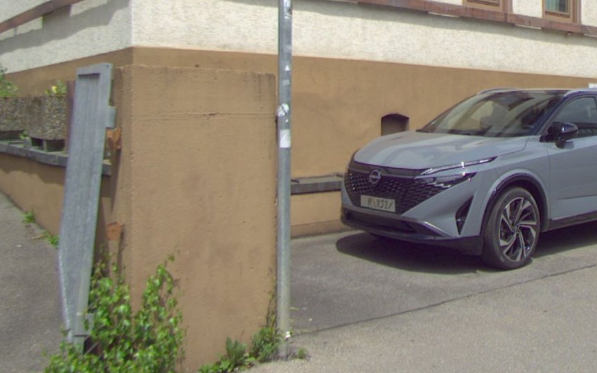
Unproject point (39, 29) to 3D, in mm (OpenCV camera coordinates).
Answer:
(-3302, -1970, 9139)

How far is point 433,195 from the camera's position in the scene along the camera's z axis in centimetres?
561

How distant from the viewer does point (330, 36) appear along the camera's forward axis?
777 cm

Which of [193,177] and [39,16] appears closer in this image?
[193,177]

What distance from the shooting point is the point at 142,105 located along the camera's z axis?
11.4ft

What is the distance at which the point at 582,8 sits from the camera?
415 inches

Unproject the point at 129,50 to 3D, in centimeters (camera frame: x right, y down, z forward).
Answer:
(-158, -124, 661)

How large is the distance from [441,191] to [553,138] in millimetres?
1418

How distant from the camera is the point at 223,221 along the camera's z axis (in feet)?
22.3

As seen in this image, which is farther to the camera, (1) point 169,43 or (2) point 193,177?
(1) point 169,43

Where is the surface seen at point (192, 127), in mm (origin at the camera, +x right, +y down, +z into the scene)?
(-536, -295, 3619)

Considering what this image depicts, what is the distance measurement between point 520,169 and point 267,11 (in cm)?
320

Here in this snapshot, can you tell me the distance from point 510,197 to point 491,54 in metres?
4.22

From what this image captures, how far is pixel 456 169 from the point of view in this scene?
557 centimetres

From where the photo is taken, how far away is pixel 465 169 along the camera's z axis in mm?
5528

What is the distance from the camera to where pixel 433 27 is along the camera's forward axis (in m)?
8.67

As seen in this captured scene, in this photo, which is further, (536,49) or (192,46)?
(536,49)

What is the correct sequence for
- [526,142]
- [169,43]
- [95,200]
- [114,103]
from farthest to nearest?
[169,43]
[526,142]
[95,200]
[114,103]

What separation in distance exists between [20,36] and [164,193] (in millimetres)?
7425

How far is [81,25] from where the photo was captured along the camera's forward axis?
7720mm

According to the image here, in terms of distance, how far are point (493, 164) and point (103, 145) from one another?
3.37m

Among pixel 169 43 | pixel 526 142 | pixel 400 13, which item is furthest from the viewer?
pixel 400 13

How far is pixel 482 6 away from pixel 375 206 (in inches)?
167
